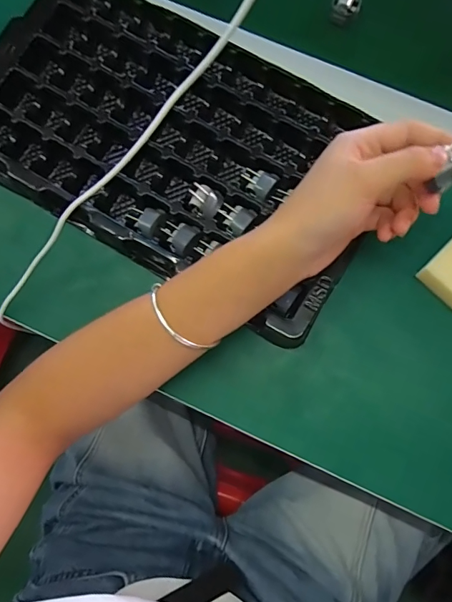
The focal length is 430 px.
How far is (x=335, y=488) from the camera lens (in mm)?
492

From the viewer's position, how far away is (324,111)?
386mm

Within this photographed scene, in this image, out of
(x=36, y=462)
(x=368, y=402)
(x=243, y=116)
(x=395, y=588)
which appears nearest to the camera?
(x=36, y=462)

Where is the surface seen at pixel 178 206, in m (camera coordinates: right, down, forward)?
(-0.039, -0.077, 0.368)

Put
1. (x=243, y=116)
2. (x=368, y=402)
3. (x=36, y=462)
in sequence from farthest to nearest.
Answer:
(x=243, y=116), (x=368, y=402), (x=36, y=462)

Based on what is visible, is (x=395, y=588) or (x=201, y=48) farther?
(x=395, y=588)

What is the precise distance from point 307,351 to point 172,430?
9.49 inches

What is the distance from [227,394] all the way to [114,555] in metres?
0.216

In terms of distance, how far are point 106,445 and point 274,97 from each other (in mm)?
407

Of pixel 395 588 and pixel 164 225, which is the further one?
pixel 395 588

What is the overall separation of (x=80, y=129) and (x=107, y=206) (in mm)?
79

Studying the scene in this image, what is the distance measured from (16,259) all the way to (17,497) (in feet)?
0.751

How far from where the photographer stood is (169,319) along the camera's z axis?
299mm

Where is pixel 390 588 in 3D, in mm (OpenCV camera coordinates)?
(190, 332, 459)

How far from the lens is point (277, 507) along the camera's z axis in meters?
0.500

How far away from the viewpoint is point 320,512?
0.482 m

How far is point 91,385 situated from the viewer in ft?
1.009

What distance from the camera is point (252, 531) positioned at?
477mm

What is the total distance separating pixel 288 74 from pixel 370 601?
531 millimetres

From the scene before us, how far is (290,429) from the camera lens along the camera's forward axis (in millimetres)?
356

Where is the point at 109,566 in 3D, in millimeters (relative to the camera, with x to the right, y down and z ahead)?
(-115, 263, 409)

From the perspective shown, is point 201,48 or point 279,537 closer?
point 201,48

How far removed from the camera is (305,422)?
355 mm
